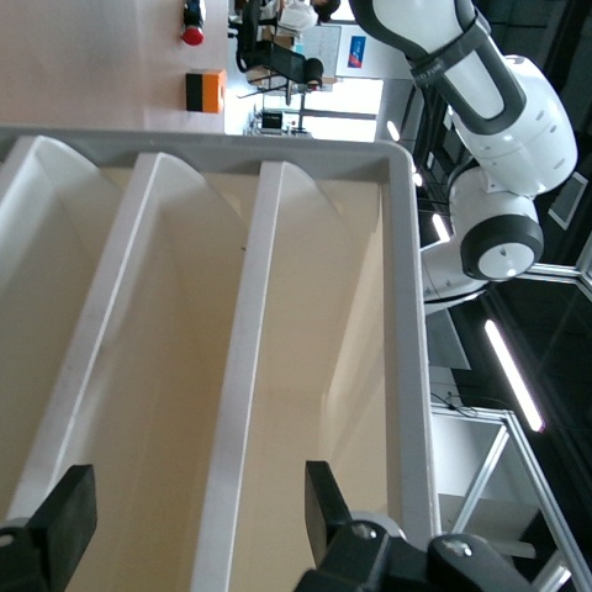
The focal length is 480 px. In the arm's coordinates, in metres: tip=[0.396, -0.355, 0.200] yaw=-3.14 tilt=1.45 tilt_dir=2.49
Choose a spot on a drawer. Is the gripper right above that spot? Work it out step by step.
Drawer: at (241, 407)
Spot straight below the gripper: (202, 482)
Offset right in the picture ≈ 0.028 m
Offset up in the picture ≈ 0.005 m
Picture right, in the arm's axes = (cos(yaw), sin(yaw)) = (cos(-3.14), sin(-3.14)) = (-1.000, -0.002)
Picture up, in the arm's axes = (-sin(yaw), cos(yaw)) = (0.002, -1.000)
Move = offset right · picture right + offset up · picture up = 0.028 · (-1.000, -0.002) + 0.005 · (0.002, -1.000) = (-0.028, -0.005) m
New position = tip + move = (0.396, -0.355) + (-0.028, -0.005) = (0.368, -0.360) m
Length of the move = √((-0.028)² + (-0.005)²) = 0.028 m
Lined up (within 0.02 m)? 0.028 ≥ 0.02, so no
